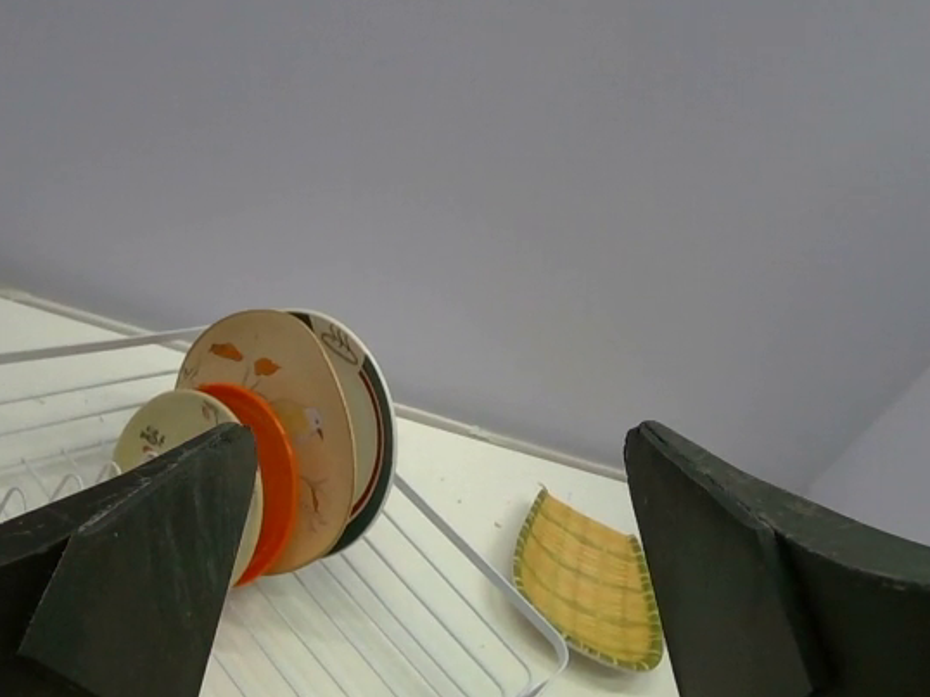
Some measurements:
The gripper is, relative to the orange plate at (x=279, y=471) in this image, on the right.
Sliding the orange plate at (x=279, y=471) over to the tan plate at (x=267, y=351) would move it in the image in this vertical direction: up.
The gripper is, relative to the tan plate at (x=267, y=351) in this image, on the right.
